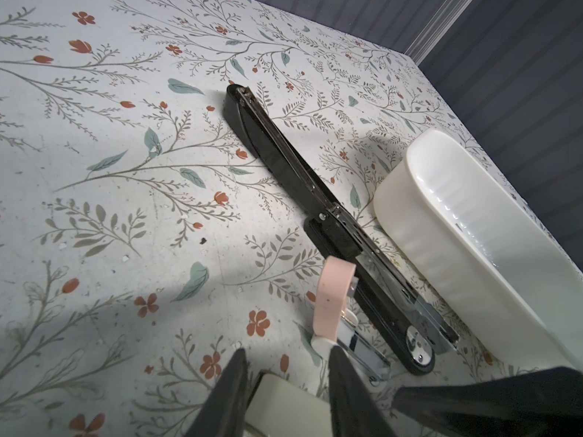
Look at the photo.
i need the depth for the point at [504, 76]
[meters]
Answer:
It's roughly 0.591 m from the lens.
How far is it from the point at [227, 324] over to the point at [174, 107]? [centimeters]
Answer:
18.1 cm or so.
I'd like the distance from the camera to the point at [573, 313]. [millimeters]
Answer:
I'd estimate 275 mm.
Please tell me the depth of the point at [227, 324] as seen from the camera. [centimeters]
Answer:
Roughly 15.8 cm.
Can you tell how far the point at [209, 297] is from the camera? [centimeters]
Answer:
Maybe 16.1 cm.
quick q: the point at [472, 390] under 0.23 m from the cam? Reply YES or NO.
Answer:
YES
